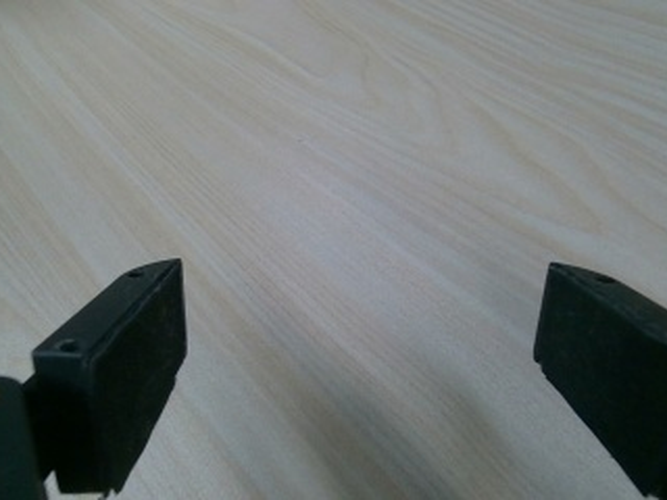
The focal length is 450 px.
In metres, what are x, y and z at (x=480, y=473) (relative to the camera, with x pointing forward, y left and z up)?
(0.121, -0.039, -0.059)

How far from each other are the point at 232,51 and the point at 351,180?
0.10m

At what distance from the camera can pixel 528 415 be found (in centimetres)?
12.7

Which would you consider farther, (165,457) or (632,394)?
(165,457)

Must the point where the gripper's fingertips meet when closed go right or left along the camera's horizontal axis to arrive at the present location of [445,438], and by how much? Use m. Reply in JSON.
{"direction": "right", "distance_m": 0.026}

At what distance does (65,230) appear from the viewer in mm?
171

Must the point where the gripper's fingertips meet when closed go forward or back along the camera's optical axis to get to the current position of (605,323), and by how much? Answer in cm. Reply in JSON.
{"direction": "back", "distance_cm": 3.5}

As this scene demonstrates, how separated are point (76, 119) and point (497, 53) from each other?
19.0 cm

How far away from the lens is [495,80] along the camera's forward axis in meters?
0.19

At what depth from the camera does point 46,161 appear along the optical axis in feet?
0.62

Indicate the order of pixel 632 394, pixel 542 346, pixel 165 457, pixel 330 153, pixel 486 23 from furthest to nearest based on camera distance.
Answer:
1. pixel 486 23
2. pixel 330 153
3. pixel 165 457
4. pixel 542 346
5. pixel 632 394

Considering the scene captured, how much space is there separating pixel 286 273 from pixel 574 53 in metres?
0.15

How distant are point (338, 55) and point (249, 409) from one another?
0.510ft

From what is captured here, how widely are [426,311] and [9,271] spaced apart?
152 mm

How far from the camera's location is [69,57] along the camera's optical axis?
0.736 feet

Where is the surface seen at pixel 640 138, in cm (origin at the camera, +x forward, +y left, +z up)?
(17.0, -11.3, 4.1)

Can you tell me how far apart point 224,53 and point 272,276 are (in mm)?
122

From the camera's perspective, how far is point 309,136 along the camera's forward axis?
0.18m

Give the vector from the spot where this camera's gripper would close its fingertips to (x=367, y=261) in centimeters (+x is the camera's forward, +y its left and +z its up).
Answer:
(4.1, -0.7, 0.3)

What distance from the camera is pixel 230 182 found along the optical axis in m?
0.17

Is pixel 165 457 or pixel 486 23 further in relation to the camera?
pixel 486 23

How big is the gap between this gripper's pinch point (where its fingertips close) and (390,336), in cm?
3.7

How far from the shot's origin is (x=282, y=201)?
16.9 cm

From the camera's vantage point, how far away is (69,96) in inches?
8.24

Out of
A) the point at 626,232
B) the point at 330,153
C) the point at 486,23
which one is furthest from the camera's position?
the point at 486,23

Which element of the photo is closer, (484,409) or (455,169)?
(484,409)

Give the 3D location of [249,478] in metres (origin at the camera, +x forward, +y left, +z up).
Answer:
(0.124, 0.024, -0.063)
